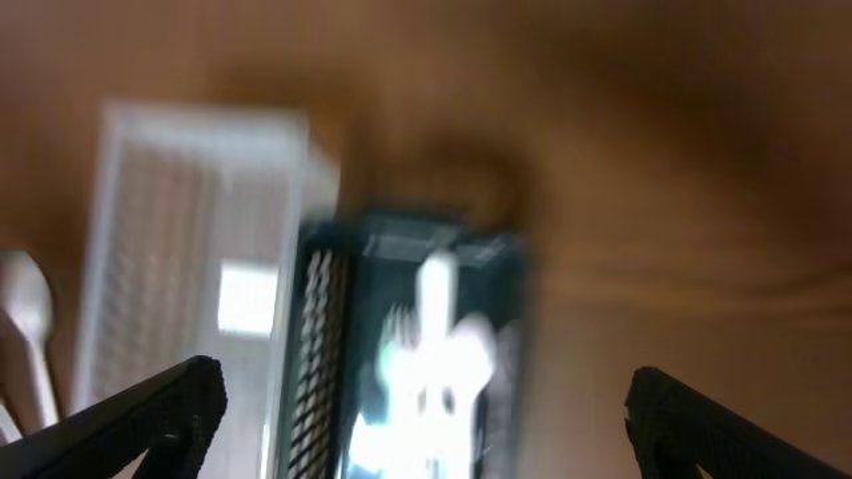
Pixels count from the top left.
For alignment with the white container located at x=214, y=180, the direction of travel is left.
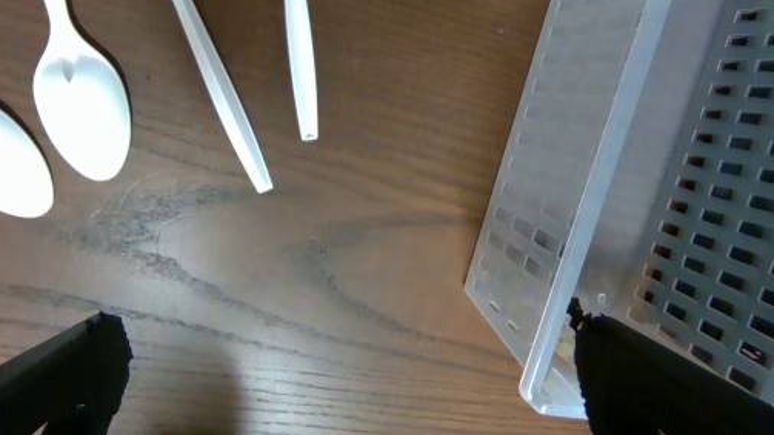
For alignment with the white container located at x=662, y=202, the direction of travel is right.
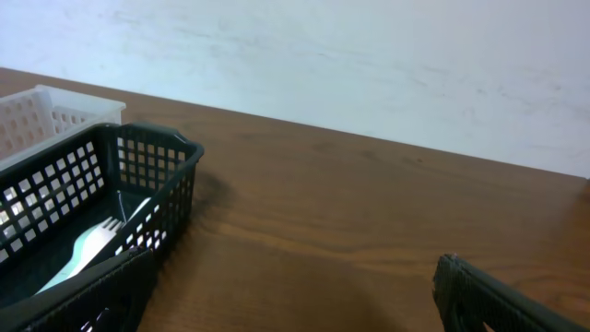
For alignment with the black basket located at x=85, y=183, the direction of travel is left.
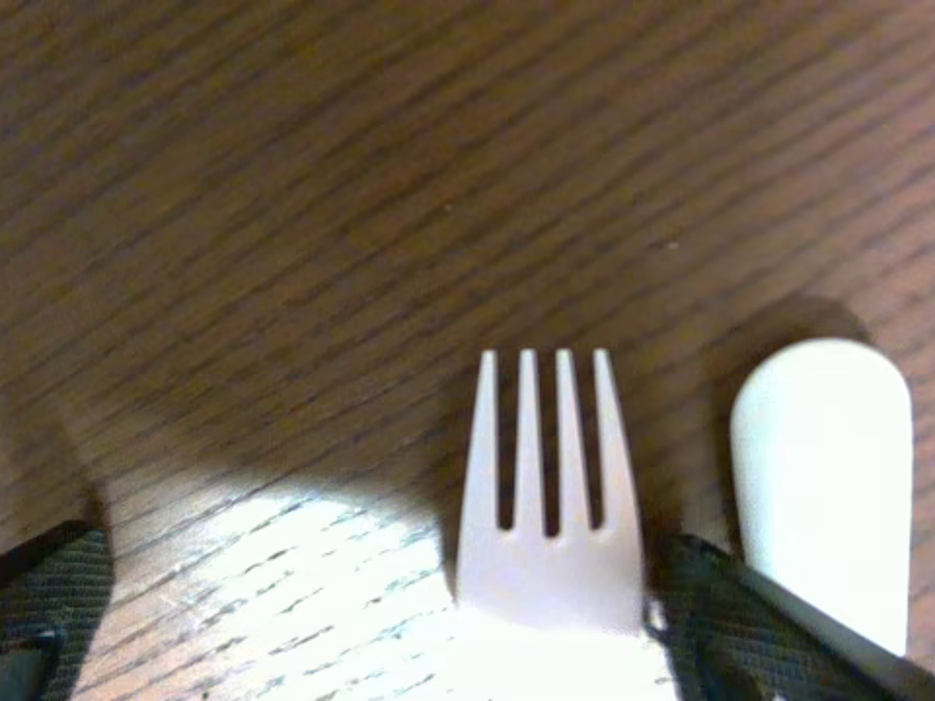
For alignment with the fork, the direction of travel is right.
